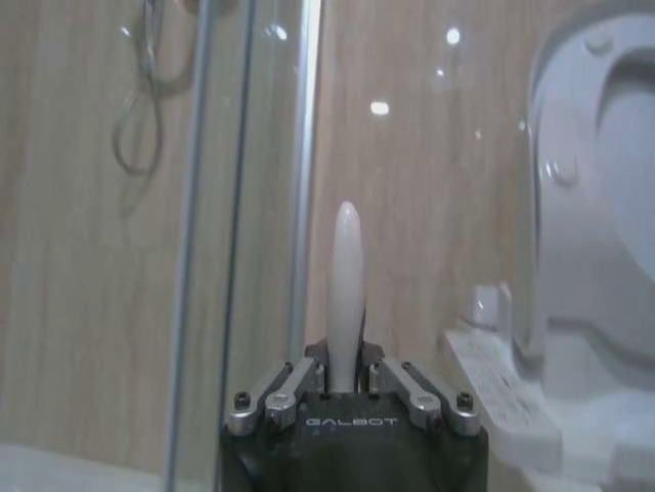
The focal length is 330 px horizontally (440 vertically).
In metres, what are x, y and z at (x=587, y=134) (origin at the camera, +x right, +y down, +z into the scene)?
(0.397, -0.134, 0.499)

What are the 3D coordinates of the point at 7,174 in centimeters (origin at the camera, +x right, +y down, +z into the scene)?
(-93.0, -16.6, 95.5)

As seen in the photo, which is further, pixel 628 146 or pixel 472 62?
pixel 472 62

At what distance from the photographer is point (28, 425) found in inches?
34.91

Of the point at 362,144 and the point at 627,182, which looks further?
the point at 362,144

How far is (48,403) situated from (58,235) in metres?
0.343

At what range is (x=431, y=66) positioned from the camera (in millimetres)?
850

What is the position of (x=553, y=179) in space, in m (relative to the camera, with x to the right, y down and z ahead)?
(0.326, -0.078, 0.475)

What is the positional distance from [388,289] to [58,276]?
0.903m

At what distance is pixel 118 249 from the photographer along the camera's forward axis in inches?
35.48

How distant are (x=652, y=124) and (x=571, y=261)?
0.277 m

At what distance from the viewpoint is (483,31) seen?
2.778ft

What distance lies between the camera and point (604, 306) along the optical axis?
444 mm

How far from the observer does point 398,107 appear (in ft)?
2.770

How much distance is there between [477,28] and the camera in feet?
2.788

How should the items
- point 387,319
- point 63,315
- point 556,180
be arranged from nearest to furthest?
point 556,180 → point 387,319 → point 63,315

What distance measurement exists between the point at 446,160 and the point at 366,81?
260 millimetres

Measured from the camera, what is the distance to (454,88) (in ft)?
2.725

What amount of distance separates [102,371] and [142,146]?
468mm

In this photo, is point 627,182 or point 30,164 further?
point 30,164

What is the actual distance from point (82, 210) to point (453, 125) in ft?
3.353

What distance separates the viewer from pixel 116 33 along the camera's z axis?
0.986m

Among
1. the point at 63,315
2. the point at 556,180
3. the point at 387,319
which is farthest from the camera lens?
the point at 63,315
